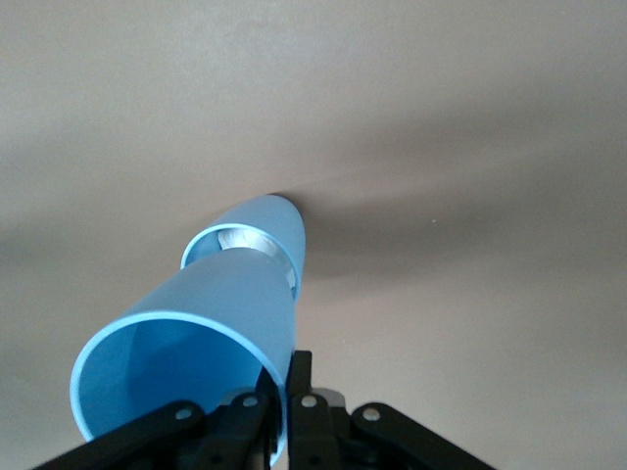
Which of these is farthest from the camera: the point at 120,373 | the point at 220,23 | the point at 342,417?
the point at 220,23

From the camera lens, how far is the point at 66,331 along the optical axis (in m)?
0.42

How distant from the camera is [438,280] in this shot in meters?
0.35

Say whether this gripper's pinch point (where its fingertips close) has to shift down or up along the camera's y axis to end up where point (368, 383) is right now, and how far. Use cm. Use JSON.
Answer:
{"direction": "down", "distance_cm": 9.8}

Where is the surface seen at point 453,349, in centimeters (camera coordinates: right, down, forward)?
(13.7, 11.3, 37.8)

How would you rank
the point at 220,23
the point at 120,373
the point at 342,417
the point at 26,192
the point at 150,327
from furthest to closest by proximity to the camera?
the point at 26,192 > the point at 220,23 > the point at 150,327 > the point at 120,373 > the point at 342,417

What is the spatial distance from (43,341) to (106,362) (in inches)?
14.75

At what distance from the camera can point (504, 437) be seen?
0.42 meters

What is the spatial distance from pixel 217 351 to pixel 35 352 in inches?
14.31

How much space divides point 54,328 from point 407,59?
0.45 meters

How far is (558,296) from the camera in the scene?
344 mm

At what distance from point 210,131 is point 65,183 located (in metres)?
0.15

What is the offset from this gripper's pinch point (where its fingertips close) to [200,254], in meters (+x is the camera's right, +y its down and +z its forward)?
(-0.058, -0.049, 0.063)

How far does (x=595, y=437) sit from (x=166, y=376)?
0.46 meters

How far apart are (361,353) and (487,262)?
0.506ft

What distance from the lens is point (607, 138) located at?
0.29 m

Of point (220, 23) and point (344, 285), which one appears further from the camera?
point (344, 285)

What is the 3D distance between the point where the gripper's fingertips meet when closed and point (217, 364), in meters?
0.06

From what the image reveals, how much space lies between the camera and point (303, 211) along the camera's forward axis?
337 millimetres

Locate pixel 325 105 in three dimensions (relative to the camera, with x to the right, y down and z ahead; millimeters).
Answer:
(8, -104, 300)

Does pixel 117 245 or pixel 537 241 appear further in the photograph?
pixel 117 245

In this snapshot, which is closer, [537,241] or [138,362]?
[138,362]

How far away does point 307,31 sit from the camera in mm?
280

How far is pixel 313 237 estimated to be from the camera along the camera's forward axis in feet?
1.13

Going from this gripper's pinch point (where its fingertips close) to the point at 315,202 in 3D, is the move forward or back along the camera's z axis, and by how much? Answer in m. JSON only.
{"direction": "forward", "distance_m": 0.168}

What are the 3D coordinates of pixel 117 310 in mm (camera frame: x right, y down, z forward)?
(-211, 79, 400)

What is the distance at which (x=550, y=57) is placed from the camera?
271 millimetres
